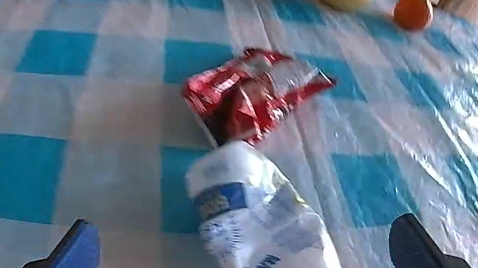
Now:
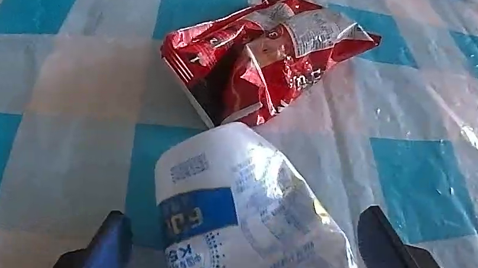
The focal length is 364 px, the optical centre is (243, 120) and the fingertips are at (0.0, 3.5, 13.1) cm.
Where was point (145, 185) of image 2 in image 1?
[175, 188]
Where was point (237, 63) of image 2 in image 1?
[236, 101]
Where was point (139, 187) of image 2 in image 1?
[170, 191]
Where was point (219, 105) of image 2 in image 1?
[222, 132]
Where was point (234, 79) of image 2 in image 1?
[235, 113]
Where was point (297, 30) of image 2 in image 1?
[275, 77]
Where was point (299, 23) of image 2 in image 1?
[276, 71]
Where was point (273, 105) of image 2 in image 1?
[260, 132]
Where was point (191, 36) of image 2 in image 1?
[203, 81]
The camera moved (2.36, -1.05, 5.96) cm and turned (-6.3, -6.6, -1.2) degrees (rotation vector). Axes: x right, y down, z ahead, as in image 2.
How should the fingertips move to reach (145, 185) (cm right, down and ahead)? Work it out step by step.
Same point in image 1: (175, 188)
Lens distortion: small
Corrected for the turn = (175, 188) rotated by (6.3, 6.6, 1.2) degrees = (217, 146)
Parallax in x = 217 - 145 = 72 px
Pixels from centre = 217 - 243 = -26 px
Depth = (focal length * move right - pixels from centre * move ahead) / parallax = (364 * 2.36 - (-26) * 5.96) / 72 = (859.04 - (-154.96)) / 72 = 1014 / 72 = 14.1 cm
Right of the camera: about -3.9 cm
Down from the camera: about 2.6 cm
From the fingertips = (right, down, depth) - fingertips = (-3.9, 2.6, 14.1) - (0.0, 3.5, 13.1) = (-3.9, -0.9, 1.0) cm
Between the fingers? maybe
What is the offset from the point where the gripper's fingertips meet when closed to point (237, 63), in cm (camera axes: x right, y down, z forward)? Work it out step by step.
Same point in image 1: (236, 101)
Lens distortion: small
Corrected for the turn = (236, 101) rotated by (6.3, 6.6, 1.2) degrees = (279, 61)
Parallax in x = 279 - 237 = 42 px
Pixels from centre = 279 - 243 = 36 px
Depth = (focal length * move right - pixels from centre * move ahead) / parallax = (364 * 2.36 - 36 * 5.96) / 42 = (859.04 - 214.56) / 42 = 644.48 / 42 = 15.3 cm
Right of the camera = (x - centre x) * depth / focal length = (237 - 243) * 15.3 / 364 = -0.3 cm
Down from the camera = (y - centre y) * depth / focal length = (63 - 120) * 15.3 / 364 = -2.4 cm
From the fingertips = (right, down, depth) - fingertips = (-0.3, -2.4, 15.3) - (0.0, 3.5, 13.1) = (-0.3, -5.9, 2.2) cm
Between the fingers? no
